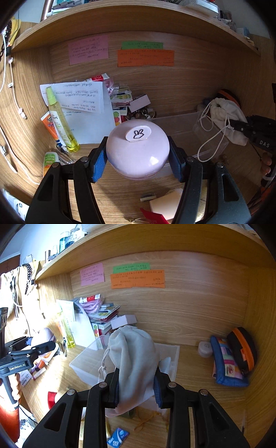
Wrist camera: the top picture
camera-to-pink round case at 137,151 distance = 7.8 cm
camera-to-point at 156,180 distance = 21.5 cm
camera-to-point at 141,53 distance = 32.1 cm
